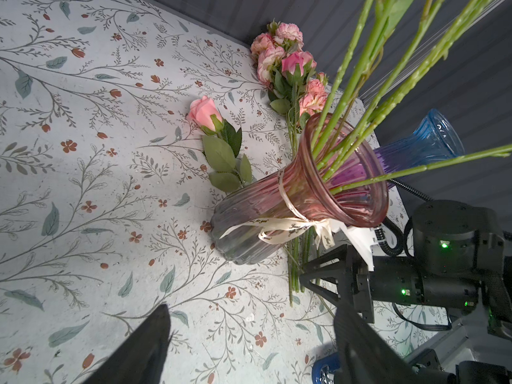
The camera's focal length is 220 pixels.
How far apart are the fingertips and the vase seen at (359, 205)? No need to be exact.
Answer:
I estimate 145 mm.
